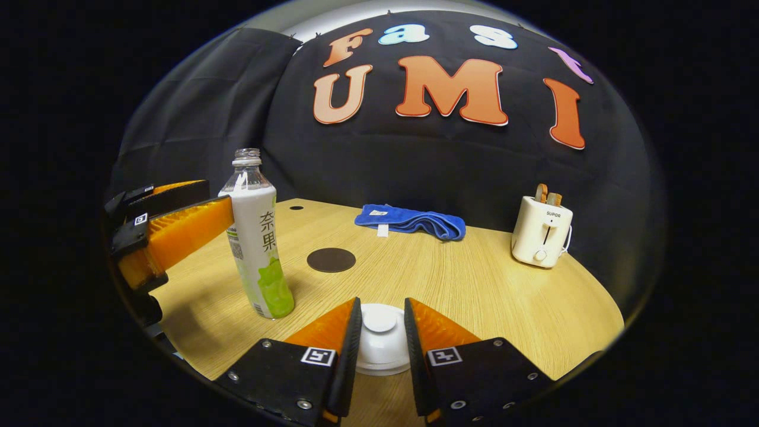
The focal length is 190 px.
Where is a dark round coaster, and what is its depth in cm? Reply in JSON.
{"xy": [331, 260], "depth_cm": 35.6}
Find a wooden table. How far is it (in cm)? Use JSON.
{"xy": [474, 284], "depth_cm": 28.4}
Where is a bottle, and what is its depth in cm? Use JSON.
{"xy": [258, 237], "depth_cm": 14.9}
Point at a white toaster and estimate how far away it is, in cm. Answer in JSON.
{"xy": [542, 231], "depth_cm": 29.4}
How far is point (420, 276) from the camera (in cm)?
31.9
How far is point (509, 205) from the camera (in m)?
0.498
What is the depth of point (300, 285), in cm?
26.8
